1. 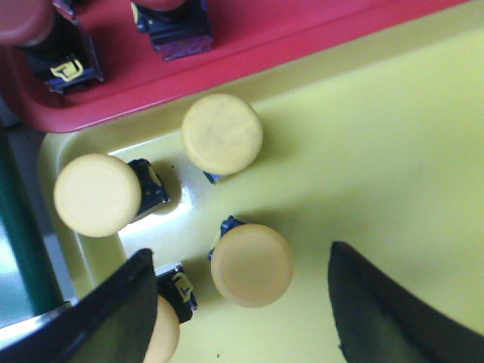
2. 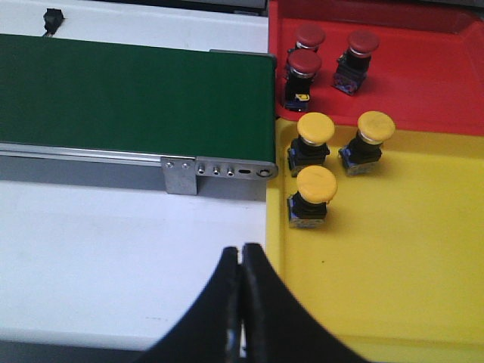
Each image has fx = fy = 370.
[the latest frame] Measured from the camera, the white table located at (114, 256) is 37 cm away.
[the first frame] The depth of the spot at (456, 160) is 25 cm.
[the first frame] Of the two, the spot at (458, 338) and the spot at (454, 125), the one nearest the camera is the spot at (458, 338).
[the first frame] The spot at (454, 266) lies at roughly 25 cm from the camera.
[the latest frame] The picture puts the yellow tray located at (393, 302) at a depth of 36 cm.
